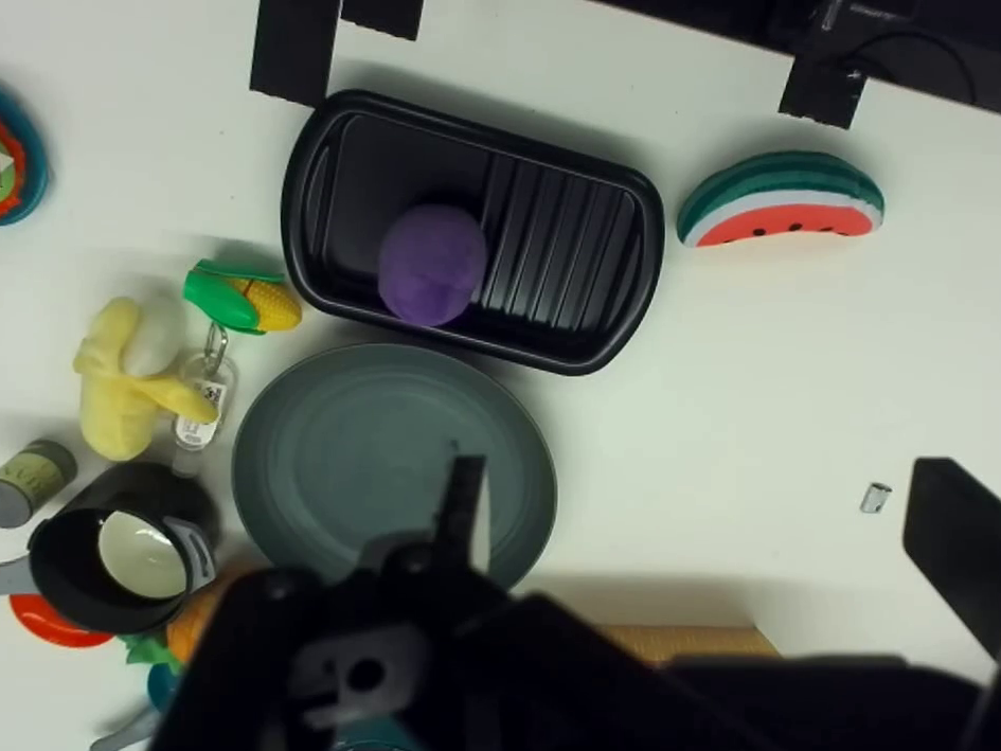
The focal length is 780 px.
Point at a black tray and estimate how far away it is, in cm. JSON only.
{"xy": [561, 258], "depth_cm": 54.6}
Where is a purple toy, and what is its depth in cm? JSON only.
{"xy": [431, 266], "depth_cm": 49.9}
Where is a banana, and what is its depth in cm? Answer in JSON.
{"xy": [115, 419], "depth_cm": 54.4}
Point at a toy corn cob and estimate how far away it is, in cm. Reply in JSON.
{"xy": [240, 299], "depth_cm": 53.5}
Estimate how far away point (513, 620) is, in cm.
9.5
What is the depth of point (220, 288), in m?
0.53
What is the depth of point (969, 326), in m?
0.57
